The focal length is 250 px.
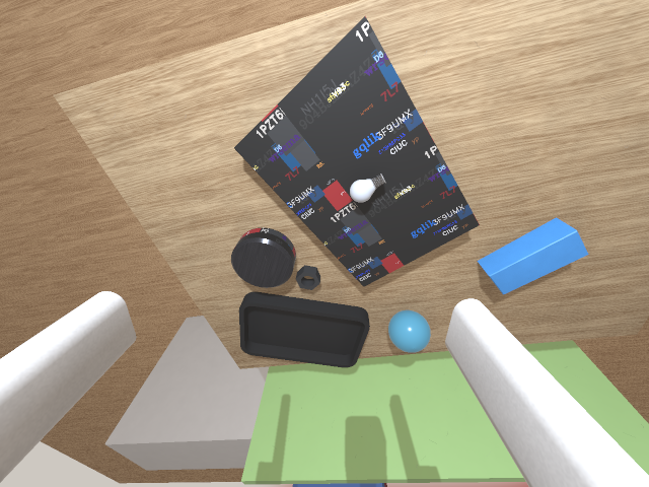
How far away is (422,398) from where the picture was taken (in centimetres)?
55.3

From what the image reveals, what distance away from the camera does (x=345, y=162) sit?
0.27m

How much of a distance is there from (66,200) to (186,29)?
110.9cm

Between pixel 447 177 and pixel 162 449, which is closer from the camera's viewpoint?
pixel 447 177

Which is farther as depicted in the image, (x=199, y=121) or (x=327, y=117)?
(x=199, y=121)

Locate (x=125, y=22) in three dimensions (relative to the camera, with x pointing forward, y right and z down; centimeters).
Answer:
(93.3, -73.9, -81.8)

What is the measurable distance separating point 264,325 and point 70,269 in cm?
190.9

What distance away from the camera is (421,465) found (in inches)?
18.16

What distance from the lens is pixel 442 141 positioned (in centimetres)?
27.7

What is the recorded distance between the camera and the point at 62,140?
3.855 ft

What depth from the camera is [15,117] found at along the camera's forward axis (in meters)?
1.13

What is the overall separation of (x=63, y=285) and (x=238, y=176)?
2.19 m

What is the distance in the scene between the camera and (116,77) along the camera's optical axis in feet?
0.85

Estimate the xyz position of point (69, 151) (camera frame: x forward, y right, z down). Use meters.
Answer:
(1.202, -1.219, -0.439)

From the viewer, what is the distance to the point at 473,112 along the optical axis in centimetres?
26.1

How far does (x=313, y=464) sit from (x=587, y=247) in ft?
1.95
